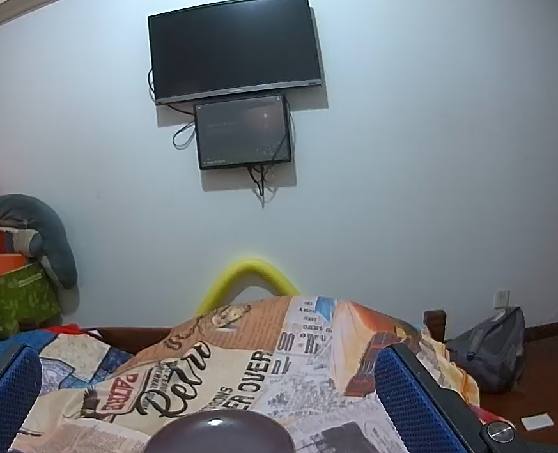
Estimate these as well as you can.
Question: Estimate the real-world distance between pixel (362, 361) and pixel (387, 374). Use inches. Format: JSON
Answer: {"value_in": 25.9}

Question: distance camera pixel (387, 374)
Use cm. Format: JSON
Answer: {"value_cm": 10.8}

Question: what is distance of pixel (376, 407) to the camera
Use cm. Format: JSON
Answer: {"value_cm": 55.1}

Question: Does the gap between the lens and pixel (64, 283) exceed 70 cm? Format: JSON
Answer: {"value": true}

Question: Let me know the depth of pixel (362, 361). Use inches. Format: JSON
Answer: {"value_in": 28.2}

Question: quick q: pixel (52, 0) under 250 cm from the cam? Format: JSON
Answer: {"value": true}

